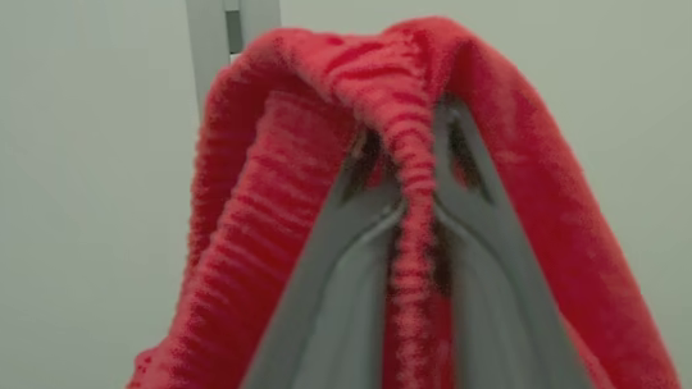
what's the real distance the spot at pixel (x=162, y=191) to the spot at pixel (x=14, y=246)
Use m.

approx. 0.12 meters

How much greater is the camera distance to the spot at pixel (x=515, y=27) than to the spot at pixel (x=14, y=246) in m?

approx. 0.10 meters

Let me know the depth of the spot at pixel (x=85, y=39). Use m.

approx. 0.52 meters

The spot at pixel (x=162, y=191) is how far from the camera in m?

approx. 0.58 meters

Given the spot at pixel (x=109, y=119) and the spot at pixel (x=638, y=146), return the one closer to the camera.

the spot at pixel (x=109, y=119)

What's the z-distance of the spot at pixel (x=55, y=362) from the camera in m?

approx. 0.59 meters

